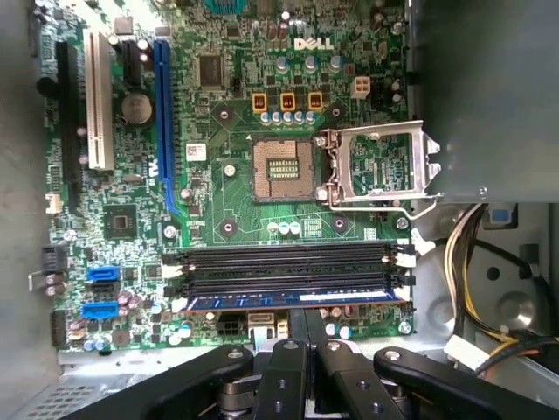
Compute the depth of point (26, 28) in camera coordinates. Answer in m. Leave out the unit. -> 0.219
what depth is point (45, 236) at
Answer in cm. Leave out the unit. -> 22.6
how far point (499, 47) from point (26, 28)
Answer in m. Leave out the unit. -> 0.272
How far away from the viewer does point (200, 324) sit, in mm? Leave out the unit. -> 233
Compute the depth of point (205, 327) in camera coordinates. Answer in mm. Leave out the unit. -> 234
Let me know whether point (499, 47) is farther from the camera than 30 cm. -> No
